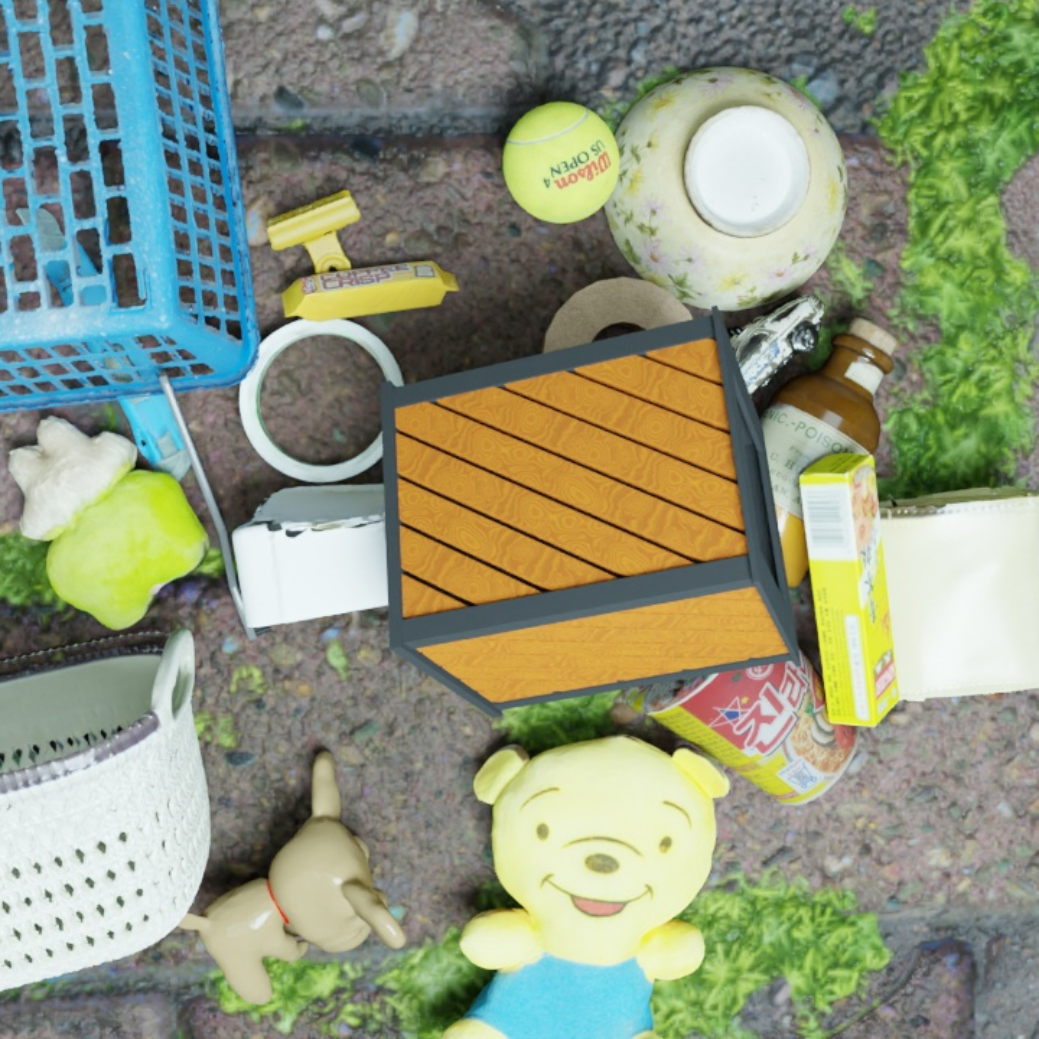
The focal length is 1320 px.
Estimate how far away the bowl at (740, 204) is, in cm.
75.4
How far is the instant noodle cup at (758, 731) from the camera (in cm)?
77.0
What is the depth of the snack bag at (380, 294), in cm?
75.1
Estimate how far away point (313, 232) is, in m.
0.73
